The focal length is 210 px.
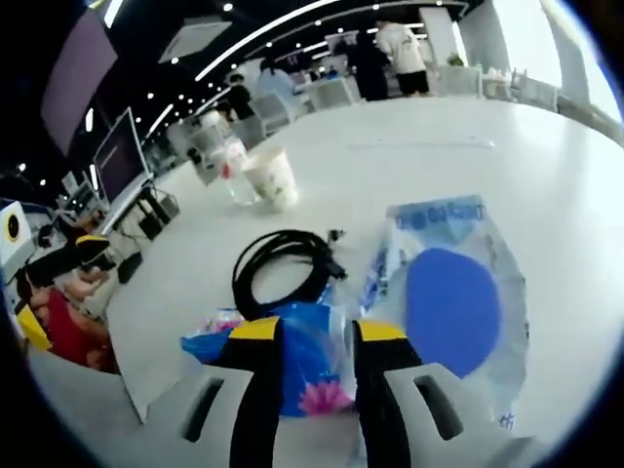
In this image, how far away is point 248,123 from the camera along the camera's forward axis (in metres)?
2.657

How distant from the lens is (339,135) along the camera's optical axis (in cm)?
49.8

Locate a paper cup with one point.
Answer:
(271,178)

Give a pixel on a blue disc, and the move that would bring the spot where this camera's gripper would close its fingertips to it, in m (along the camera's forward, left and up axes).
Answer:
(452, 297), offset (-0.013, -0.083, 0.009)

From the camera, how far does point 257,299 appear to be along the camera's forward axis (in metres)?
0.189

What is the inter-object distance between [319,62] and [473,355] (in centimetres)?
389.2

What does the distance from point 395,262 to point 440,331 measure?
68 mm

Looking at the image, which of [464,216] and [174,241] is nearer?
[464,216]

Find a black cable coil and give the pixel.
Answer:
(284, 269)

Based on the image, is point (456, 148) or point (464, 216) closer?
point (464, 216)

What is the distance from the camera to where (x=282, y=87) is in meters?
2.130

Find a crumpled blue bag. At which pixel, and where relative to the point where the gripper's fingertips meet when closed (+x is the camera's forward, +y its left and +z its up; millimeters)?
[309,360], offset (-28, 15, -17)

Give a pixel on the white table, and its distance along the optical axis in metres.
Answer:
(467,146), 0.275 metres

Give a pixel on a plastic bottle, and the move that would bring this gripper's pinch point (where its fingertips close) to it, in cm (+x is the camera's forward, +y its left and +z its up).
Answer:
[229, 160], offset (16.5, 14.7, 16.5)

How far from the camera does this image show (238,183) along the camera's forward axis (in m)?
0.321

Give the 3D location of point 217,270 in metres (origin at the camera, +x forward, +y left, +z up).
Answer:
(0.244, 0.127, -0.052)

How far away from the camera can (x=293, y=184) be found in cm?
29.4

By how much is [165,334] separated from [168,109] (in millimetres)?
5284

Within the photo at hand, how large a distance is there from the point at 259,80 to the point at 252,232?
9.118ft

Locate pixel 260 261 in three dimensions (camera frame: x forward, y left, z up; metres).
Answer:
(0.214, 0.059, -0.033)

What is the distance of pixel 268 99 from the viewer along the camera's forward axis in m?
1.956

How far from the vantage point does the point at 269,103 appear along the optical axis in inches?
78.48

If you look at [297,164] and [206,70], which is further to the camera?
[206,70]
